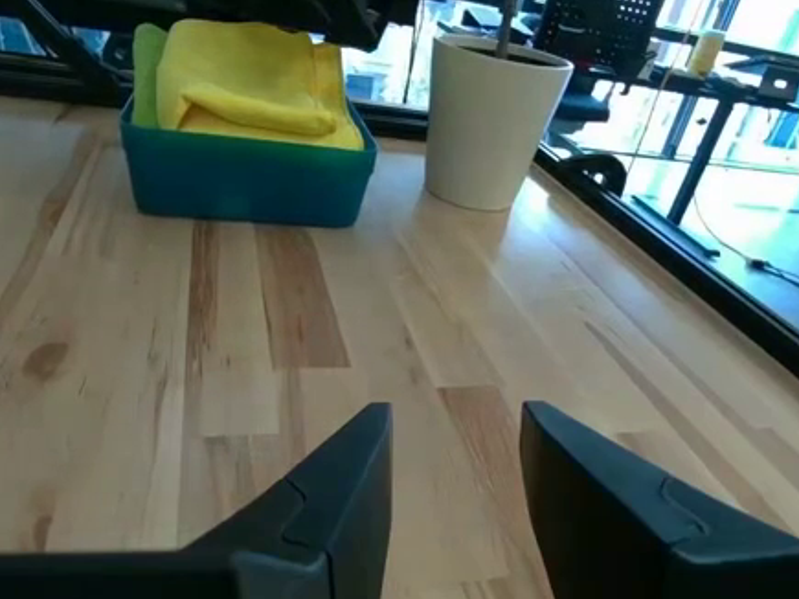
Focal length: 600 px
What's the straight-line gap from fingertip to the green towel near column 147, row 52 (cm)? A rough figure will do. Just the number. 43
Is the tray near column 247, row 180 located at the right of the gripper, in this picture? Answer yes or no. no
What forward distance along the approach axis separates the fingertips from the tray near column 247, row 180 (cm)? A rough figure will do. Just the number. 35
